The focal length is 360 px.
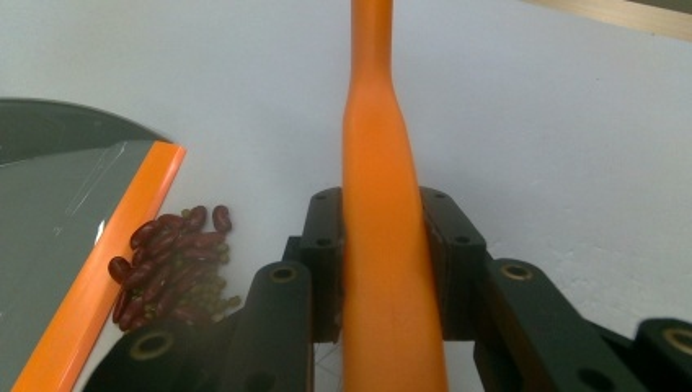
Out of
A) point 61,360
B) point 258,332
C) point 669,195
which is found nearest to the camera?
point 258,332

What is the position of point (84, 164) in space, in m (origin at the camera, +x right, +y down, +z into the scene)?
(-0.146, -0.017, 0.197)

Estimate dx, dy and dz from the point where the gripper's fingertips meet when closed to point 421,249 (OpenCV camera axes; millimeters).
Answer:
(10, 6, -27)

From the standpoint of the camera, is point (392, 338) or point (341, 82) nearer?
point (392, 338)

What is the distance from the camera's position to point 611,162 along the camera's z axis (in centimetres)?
19.6

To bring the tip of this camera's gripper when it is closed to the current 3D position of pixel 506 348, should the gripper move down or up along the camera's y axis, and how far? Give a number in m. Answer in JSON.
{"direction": "down", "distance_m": 0.021}

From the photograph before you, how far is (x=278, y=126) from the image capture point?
0.701ft

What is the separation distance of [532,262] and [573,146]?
0.087 m

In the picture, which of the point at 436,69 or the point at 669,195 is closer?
the point at 669,195

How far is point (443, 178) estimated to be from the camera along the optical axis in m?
0.189

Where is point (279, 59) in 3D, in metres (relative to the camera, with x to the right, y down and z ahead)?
(-0.047, -0.098, 0.256)

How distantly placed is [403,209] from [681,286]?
0.487 feet

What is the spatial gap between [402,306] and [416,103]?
17.4 cm

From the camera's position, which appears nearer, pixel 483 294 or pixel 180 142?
pixel 483 294

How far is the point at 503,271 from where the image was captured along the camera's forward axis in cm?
6.9

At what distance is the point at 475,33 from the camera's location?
27.5cm

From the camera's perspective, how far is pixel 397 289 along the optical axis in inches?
3.08

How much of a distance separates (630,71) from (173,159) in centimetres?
30.6

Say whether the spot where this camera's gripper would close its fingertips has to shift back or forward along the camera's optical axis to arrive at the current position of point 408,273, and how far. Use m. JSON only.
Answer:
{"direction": "back", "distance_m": 0.032}

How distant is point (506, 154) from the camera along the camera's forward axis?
19.9 centimetres

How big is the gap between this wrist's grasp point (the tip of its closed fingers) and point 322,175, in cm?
8.2

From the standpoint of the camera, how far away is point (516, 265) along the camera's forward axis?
72 millimetres

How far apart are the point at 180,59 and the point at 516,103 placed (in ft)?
0.773

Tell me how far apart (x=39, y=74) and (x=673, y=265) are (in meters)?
0.393

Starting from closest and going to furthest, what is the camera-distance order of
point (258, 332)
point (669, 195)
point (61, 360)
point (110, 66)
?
point (258, 332) < point (61, 360) < point (669, 195) < point (110, 66)

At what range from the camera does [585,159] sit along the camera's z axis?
0.198 m

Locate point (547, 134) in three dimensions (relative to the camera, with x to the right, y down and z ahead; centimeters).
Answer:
(12.0, -3.6, 20.9)
